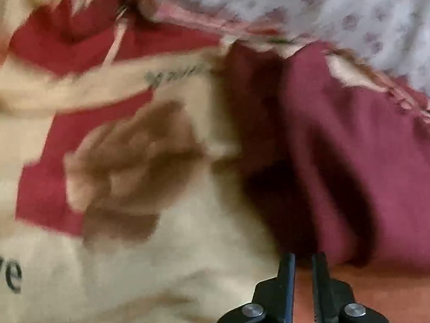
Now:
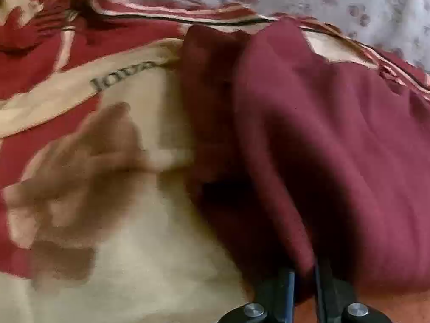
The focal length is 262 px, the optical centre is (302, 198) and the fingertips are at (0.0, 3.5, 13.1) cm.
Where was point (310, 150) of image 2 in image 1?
[337, 159]
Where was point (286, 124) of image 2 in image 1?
[318, 136]
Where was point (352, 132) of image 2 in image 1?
[367, 146]
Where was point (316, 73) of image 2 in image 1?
[340, 95]
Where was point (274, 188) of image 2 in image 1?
[308, 186]
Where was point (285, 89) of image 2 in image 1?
[315, 106]
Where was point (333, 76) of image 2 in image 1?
[350, 98]
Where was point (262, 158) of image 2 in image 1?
[298, 161]
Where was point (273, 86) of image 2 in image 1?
[306, 103]
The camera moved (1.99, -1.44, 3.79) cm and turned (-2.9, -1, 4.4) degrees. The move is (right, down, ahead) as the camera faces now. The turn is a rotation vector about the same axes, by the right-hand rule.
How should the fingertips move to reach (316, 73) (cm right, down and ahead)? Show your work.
Match in image 1: (340, 95)
Lens distortion: large, but it has little effect on this depth
Corrected for the turn = (340, 95) rotated by (2.9, 1, -4.4) degrees = (337, 76)
Disparity in x = 337 - 316 = 21 px
Pixels from centre = 337 - 302 = 35 px
Depth = (focal length * move right - pixels from centre * move ahead) / disparity = (262 * 1.99 - 35 * 3.79) / 21 = (521.38 - 132.65) / 21 = 388.73 / 21 = 18.5 cm
Right of the camera ~ 1.1 cm
Down from the camera ~ -9.6 cm
Offset = (right, down, depth) - fingertips = (1.1, -9.6, 18.5) - (0.0, 3.5, 13.1) = (1.1, -13.1, 5.4) cm
Would the fingertips close on that exact spot? no
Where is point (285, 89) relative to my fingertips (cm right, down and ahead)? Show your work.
Match in image 1: (315, 106)
Lens distortion: too large to triangulate
Depth ~ 13.8 cm
Right of the camera ~ -1.0 cm
Down from the camera ~ -6.2 cm
Offset = (right, down, depth) - fingertips = (-1.0, -6.2, 13.8) - (0.0, 3.5, 13.1) = (-1.0, -9.7, 0.7) cm
Would the fingertips close on that exact spot? no
